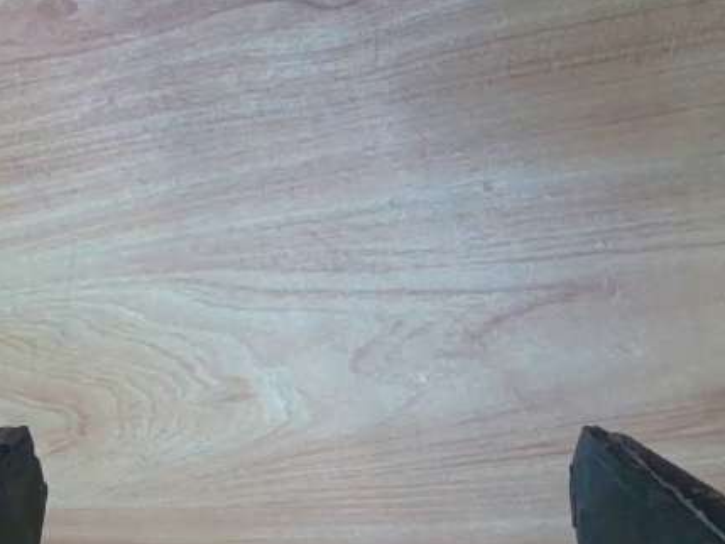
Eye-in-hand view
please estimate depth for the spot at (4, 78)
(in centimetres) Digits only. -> 22.9
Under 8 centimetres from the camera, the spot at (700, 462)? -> Nope.
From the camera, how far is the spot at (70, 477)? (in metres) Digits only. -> 0.275
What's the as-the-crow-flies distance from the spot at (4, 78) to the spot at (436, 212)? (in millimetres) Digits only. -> 97
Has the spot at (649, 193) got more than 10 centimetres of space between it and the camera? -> Yep.
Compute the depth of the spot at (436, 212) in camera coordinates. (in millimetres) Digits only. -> 208
